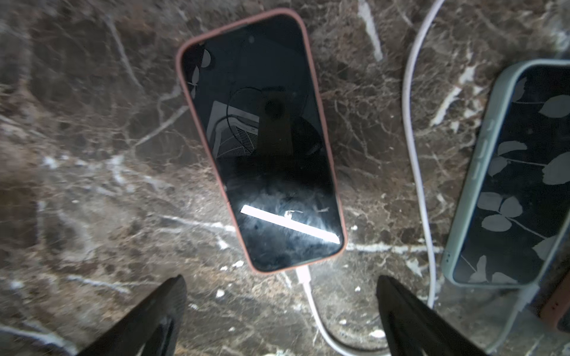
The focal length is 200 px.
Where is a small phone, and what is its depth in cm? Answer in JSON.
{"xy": [246, 67], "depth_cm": 11.3}
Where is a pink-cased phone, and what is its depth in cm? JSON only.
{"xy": [280, 11], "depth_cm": 10.7}
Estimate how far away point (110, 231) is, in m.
0.15
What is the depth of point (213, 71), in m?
0.11
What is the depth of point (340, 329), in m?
0.17
